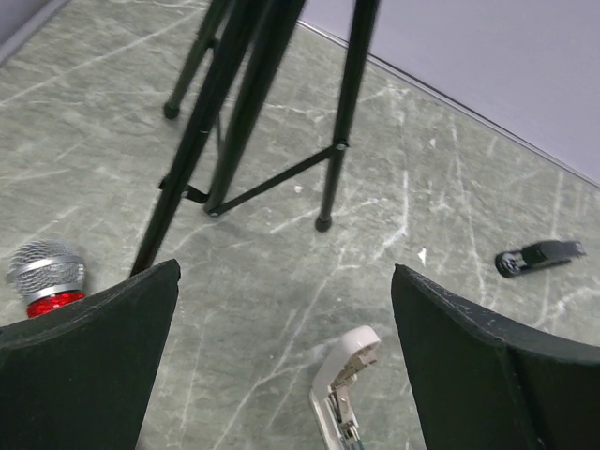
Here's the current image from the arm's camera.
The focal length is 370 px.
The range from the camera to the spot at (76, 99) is 37.6 cm.
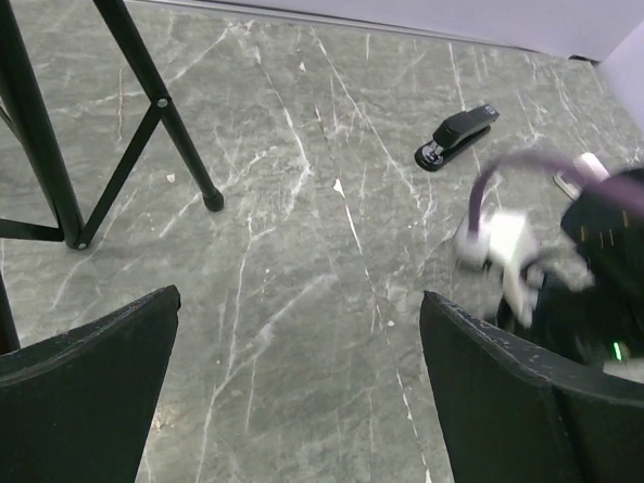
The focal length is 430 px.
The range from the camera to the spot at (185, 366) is 33.5 cm.
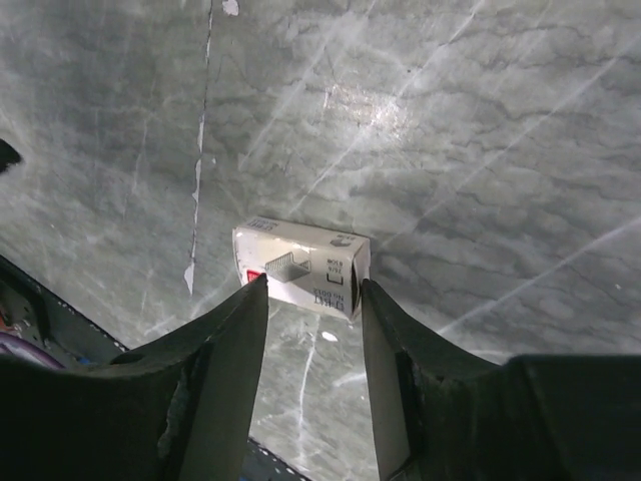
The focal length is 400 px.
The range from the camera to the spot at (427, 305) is 15.5 cm.
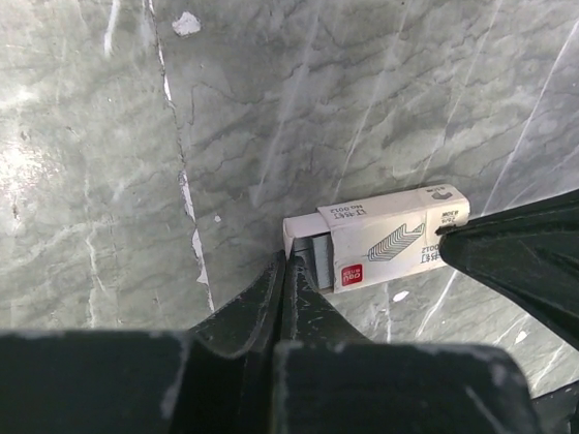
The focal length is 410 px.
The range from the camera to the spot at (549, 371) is 27.0 cm.
